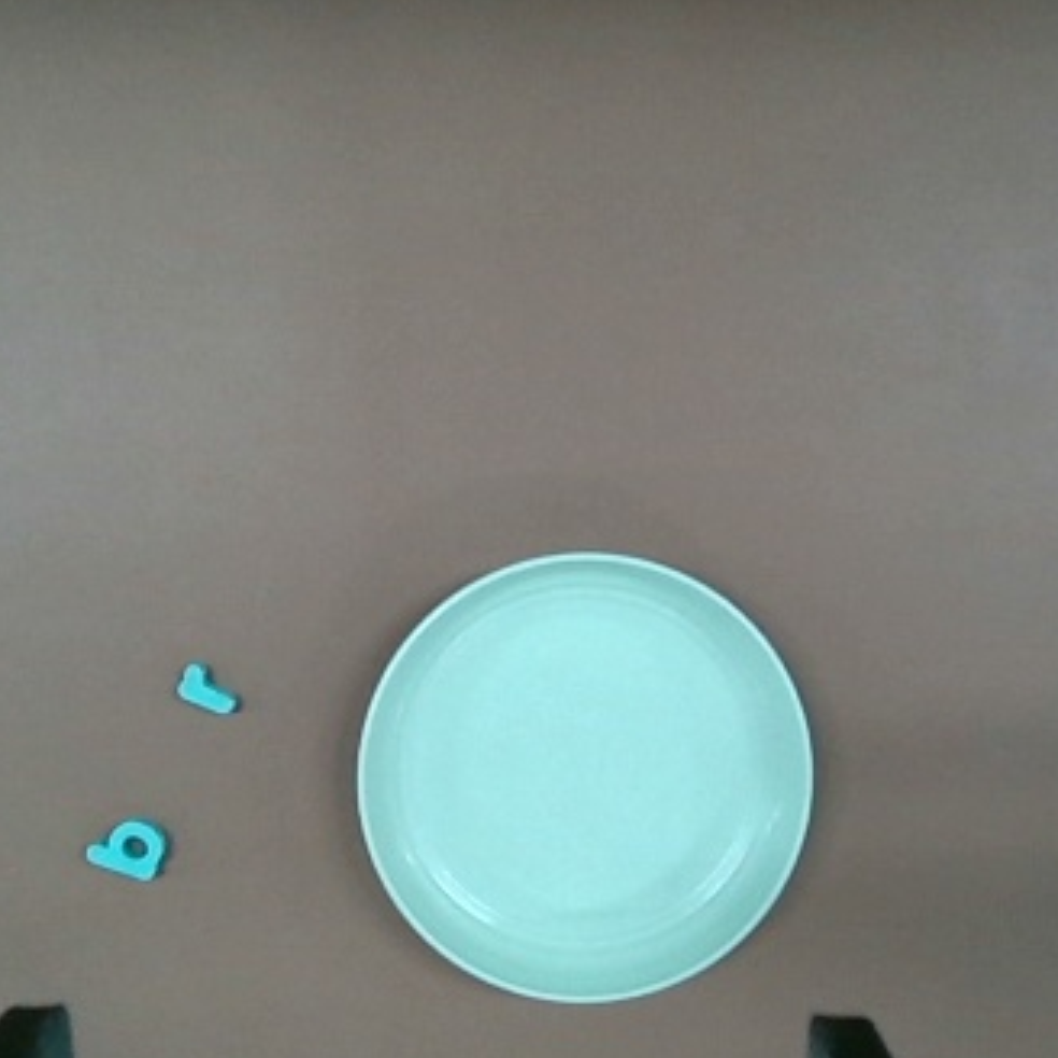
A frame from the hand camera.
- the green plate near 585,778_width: 200 mm.
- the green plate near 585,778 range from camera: 565 mm.
